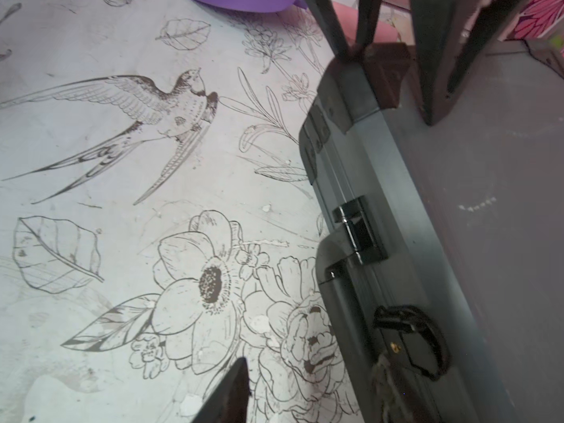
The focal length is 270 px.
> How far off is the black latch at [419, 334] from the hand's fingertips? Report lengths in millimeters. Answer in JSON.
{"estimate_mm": 60}
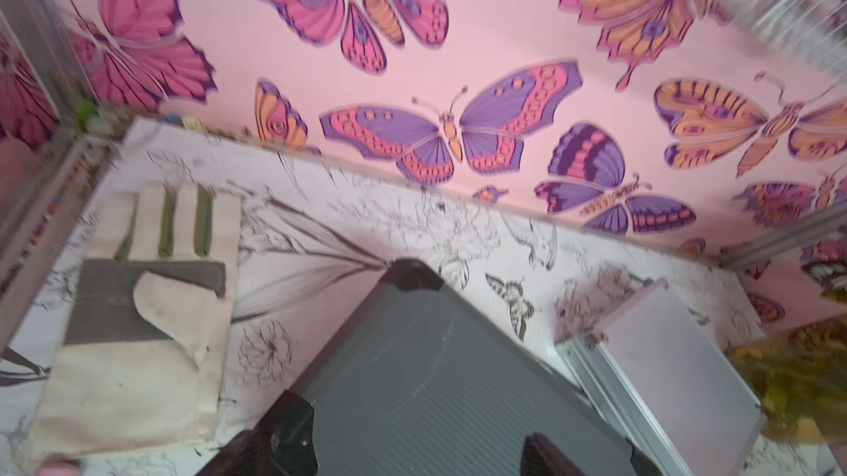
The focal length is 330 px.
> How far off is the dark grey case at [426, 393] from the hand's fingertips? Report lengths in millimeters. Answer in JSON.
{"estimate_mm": 184}
